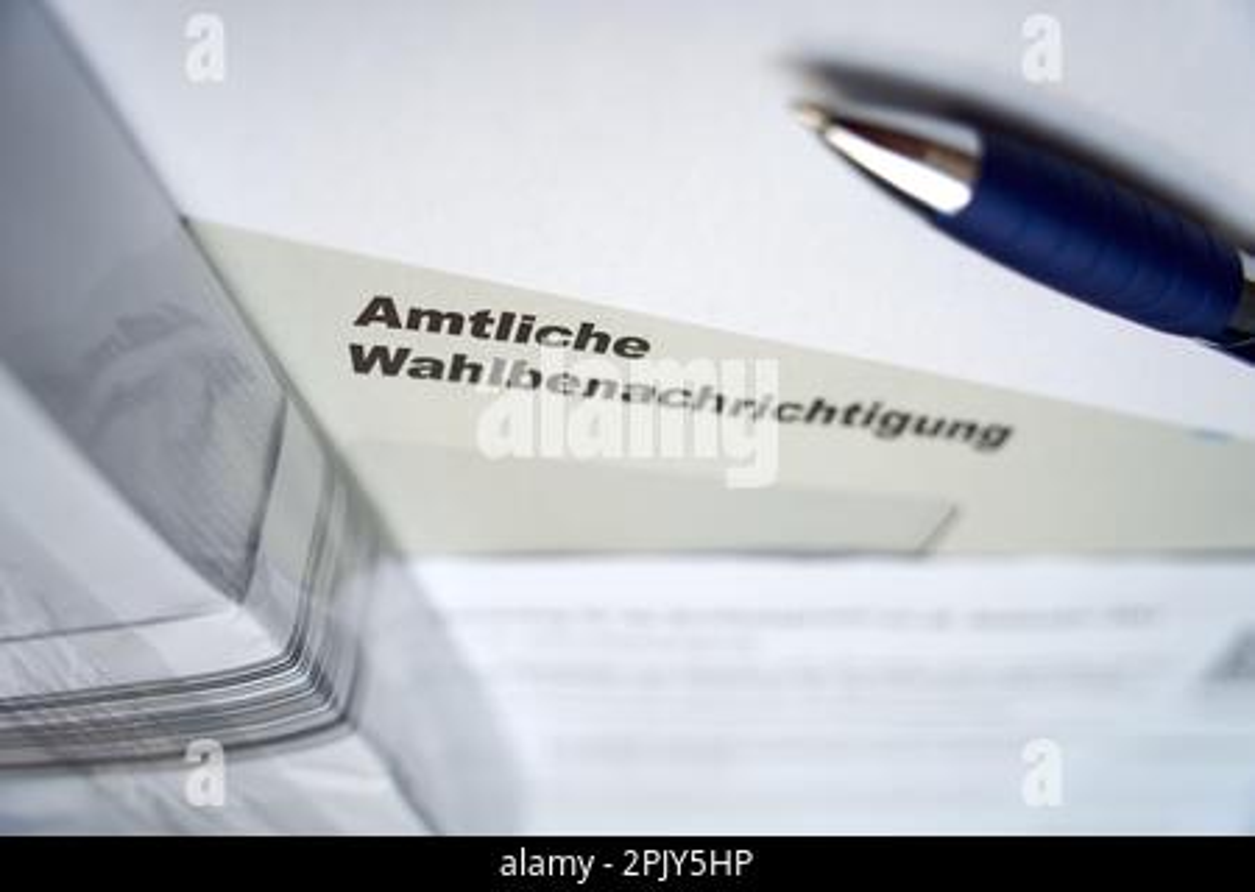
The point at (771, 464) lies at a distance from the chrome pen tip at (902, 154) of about seven centimetres.
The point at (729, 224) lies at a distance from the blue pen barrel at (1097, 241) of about four centimetres.
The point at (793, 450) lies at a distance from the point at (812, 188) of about five centimetres.
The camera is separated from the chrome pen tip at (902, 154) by seventeen centimetres.
